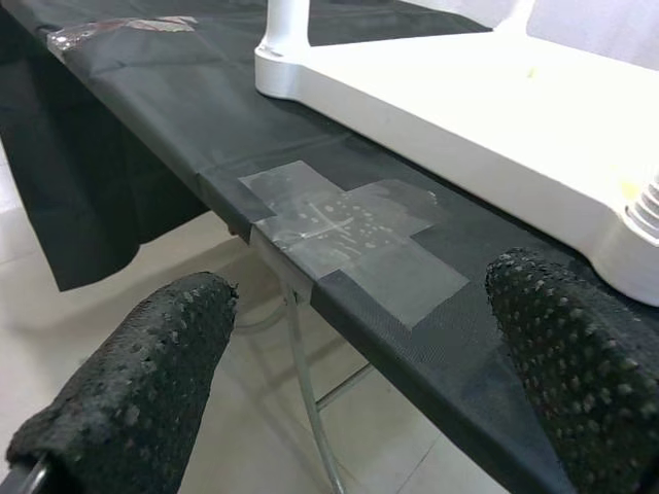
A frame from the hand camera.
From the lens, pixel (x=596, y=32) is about 33.4 in away.
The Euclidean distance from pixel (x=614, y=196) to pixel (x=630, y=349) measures 10.2 in.
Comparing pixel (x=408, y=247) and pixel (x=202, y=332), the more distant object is pixel (x=408, y=247).
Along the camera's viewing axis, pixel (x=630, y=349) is 2.5 in out.
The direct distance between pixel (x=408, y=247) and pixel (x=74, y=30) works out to 19.6 in.
